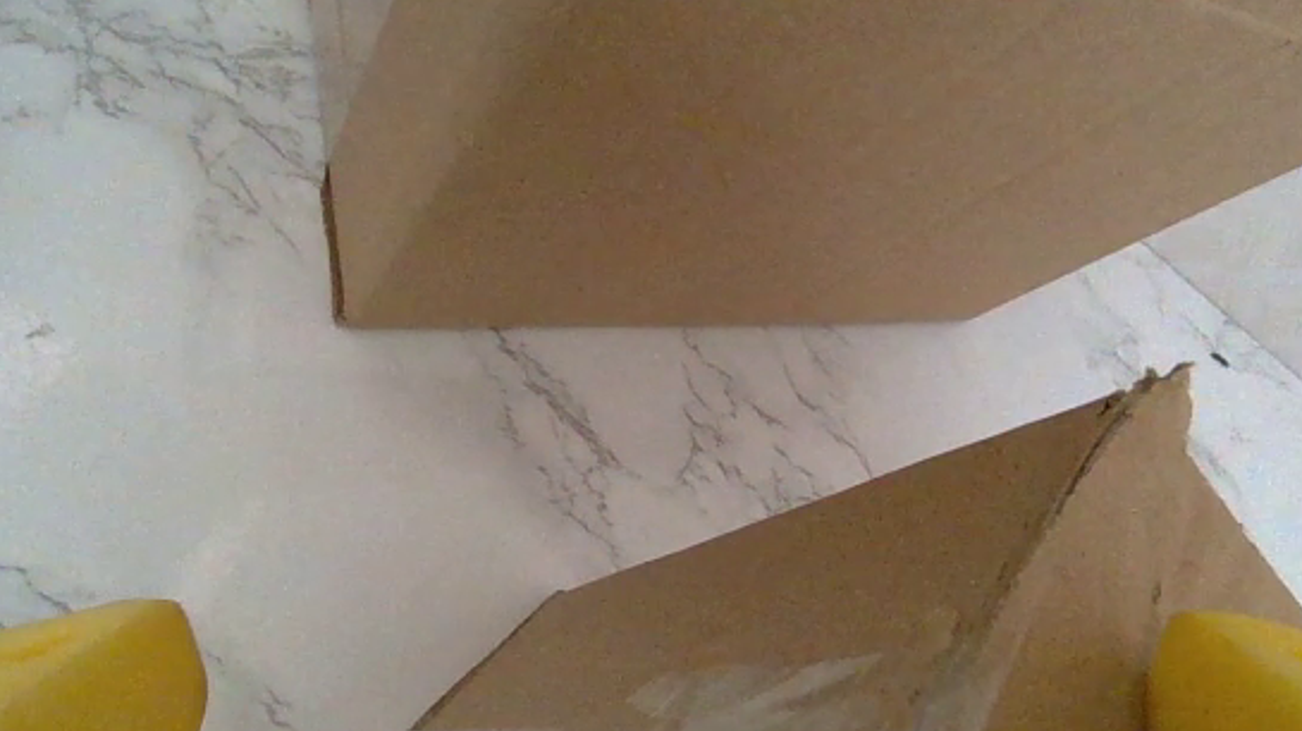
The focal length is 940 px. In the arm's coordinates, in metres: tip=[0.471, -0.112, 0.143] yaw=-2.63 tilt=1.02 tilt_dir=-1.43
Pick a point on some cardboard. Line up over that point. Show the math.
Cardboard: pixel (851, 717)
Where the gripper would land: (359, 708)
Offset right in the picture ≈ 0.015 m
Offset up in the picture ≈ -0.006 m
Picture right, in the arm's axes = (cos(yaw), sin(yaw)) = (cos(-2.63), sin(-2.63)) = (-0.872, -0.490)
Picture up, in the arm's axes = (-sin(yaw), cos(yaw)) = (0.490, -0.872)
Move = offset right × picture right + offset up × picture up = 0.015 × (-0.872, -0.490) + (-0.006) × (0.490, -0.872) = (-0.016, -0.002) m
New position = tip + move = (0.471, -0.112) + (-0.016, -0.002) = (0.455, -0.114) m
Distance to move = √((-0.016)² + (-0.002)²) = 0.016 m
Already lined up (within 0.02 m)? 0.016 < 0.02, so yes
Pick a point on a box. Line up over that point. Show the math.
Box: pixel (672, 60)
Where the gripper would land: (359, 708)
Offset right in the picture ≈ 0.006 m
Offset up in the picture ≈ 0.088 m
Picture right, in the arm's axes = (cos(yaw), sin(yaw)) = (cos(-2.63), sin(-2.63)) = (-0.872, -0.490)
Picture up, in the arm's axes = (-sin(yaw), cos(yaw)) = (0.490, -0.872)
Move = offset right × picture right + offset up × picture up = 0.006 × (-0.872, -0.490) + 0.088 × (0.490, -0.872) = (0.038, -0.080) m
New position = tip + move = (0.471, -0.112) + (0.038, -0.080) = (0.509, -0.192) m
Distance to move = √(0.038² + (-0.080)²) = 0.089 m
Already lined up (within 0.02 m)? 0.089 ≥ 0.02, so no
